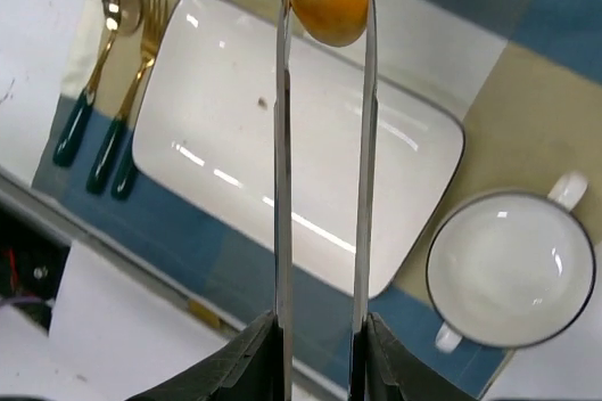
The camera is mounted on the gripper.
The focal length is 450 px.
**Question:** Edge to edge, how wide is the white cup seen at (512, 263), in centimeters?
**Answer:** Around 10.5 centimeters, I'd say.

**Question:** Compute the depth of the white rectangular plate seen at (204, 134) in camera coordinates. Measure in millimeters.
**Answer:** It's 378 millimeters away.

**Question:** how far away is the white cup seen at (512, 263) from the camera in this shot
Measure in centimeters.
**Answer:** It's about 32.8 centimeters away.

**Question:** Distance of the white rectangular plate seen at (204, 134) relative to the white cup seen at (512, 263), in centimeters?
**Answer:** I get 27.0 centimeters.

